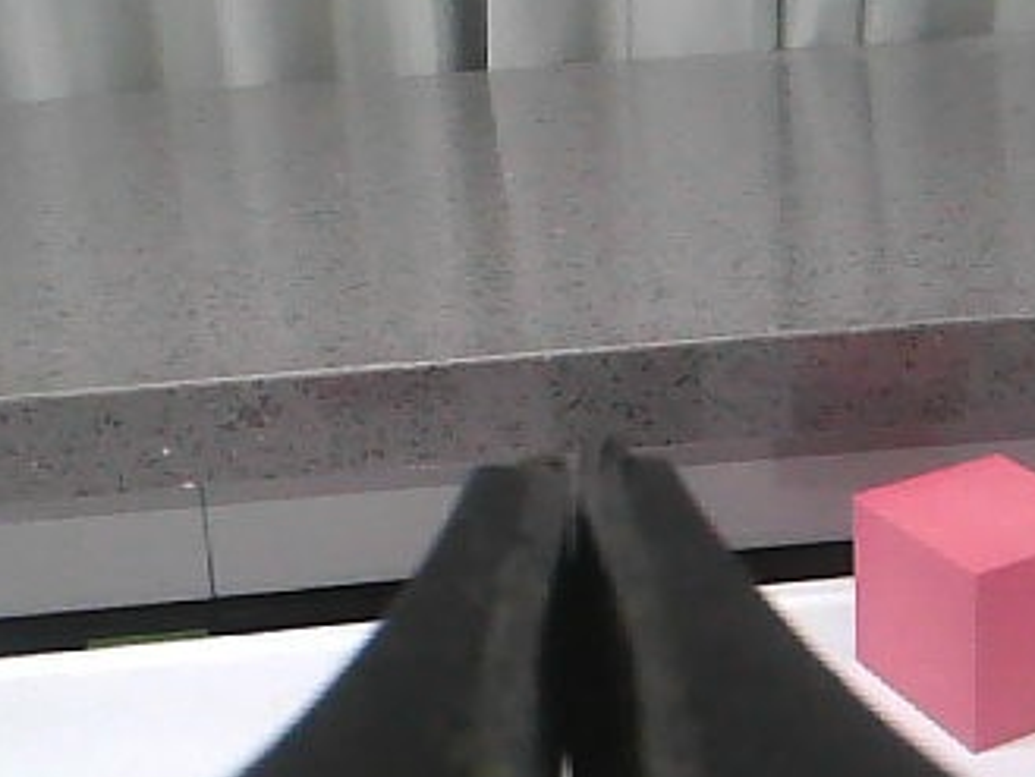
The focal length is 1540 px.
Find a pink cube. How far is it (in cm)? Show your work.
Position in the image: (989, 570)
Opposite edges: (990, 457), (998, 743)
Apparent span = sqrt((998 - 990)^2 + (743 - 457)^2) = 286 px
True span ≈ 9.0 cm
Distance = focal length * true span / apparent span = 1540 * 9.0 / 286 = 48.5 cm
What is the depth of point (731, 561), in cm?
10.1
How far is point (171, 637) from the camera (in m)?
0.553
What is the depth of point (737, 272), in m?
0.608
